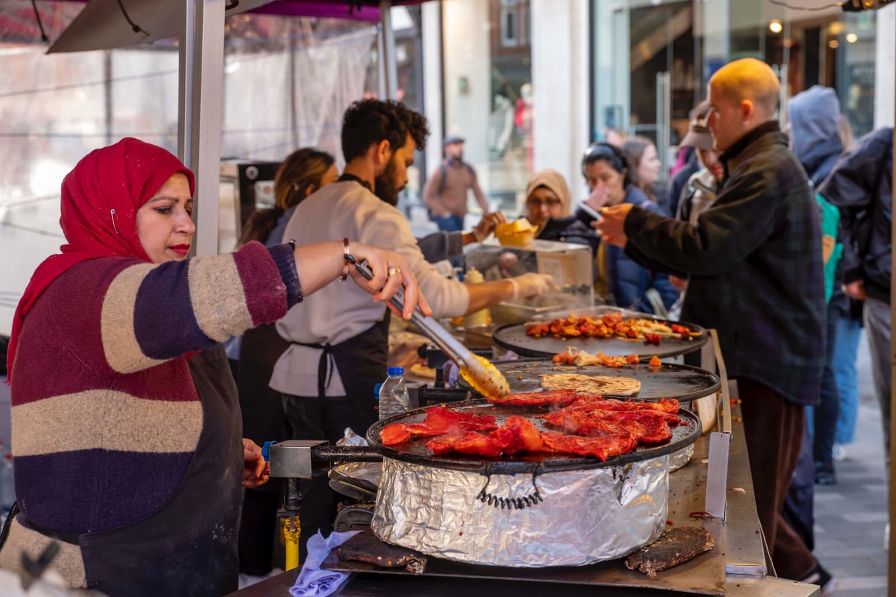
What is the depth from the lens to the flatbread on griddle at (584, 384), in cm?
260.4
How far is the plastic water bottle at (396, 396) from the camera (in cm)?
266.0
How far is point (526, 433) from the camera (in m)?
1.758
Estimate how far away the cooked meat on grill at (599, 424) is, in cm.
192.1
